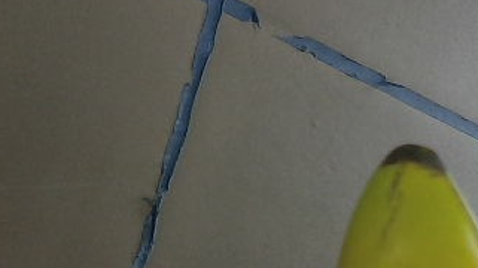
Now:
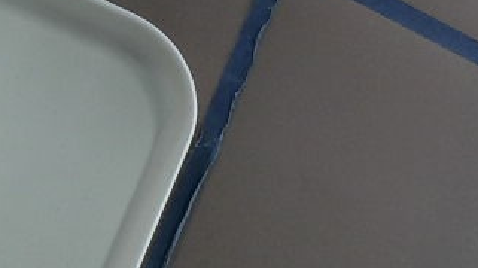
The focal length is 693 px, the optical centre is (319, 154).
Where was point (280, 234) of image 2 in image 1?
out of view
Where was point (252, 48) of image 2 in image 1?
out of view
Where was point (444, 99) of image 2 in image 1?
out of view
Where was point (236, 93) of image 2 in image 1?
out of view
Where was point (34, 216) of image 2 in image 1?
out of view
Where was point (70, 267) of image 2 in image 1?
out of view
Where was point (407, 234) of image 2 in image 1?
out of view
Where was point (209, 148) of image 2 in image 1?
out of view
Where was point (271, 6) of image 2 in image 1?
out of view
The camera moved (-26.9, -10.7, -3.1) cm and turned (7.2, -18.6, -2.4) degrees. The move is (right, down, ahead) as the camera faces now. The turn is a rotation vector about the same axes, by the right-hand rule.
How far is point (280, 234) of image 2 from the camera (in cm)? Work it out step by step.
In image 1: out of view, so can't triangulate
Estimated depth ≈ 26.6 cm
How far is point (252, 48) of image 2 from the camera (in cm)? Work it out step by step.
In image 1: out of view, so can't triangulate
Estimated depth ≈ 26.8 cm
